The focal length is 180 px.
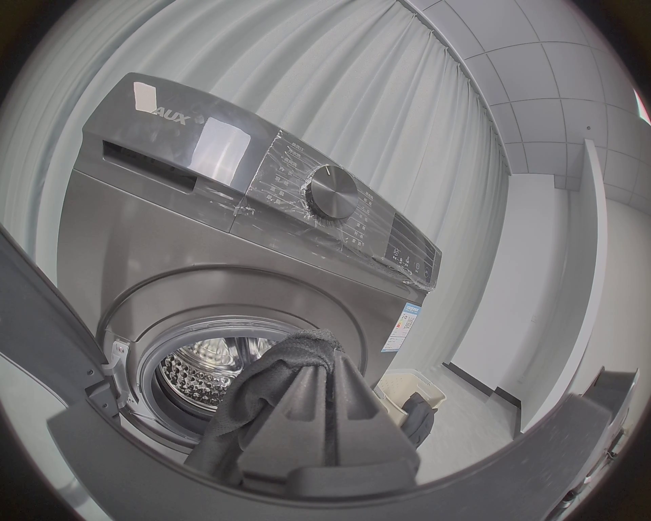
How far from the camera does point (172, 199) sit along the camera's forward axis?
0.415ft

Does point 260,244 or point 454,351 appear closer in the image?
point 260,244

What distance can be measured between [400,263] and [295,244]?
17.1 cm

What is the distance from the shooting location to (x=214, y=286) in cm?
17.0

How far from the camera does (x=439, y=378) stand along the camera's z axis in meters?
1.477

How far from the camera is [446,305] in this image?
129.7 centimetres

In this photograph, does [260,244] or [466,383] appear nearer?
[260,244]

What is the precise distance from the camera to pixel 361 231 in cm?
21.9

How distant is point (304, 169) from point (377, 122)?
31.68 inches

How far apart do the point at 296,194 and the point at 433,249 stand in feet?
0.961

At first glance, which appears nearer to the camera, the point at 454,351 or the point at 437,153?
the point at 437,153

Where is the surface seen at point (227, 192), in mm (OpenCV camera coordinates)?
(-90, -62, 144)

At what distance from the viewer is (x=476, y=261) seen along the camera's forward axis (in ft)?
4.621

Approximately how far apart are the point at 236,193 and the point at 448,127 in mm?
1433

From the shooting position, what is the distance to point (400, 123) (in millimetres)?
728

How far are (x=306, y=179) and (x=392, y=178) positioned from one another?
779 mm

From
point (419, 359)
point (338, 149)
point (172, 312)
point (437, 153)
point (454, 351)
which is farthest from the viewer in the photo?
point (454, 351)

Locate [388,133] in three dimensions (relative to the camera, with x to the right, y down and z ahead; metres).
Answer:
(0.311, -0.617, 0.717)

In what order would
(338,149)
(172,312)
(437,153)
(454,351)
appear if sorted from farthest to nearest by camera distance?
(454,351) → (437,153) → (338,149) → (172,312)

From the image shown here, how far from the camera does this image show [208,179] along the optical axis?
13.1cm

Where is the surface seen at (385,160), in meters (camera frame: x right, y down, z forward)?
(0.287, -0.475, 0.745)

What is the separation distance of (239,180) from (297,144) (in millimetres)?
76

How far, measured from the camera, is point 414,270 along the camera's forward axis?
286 mm
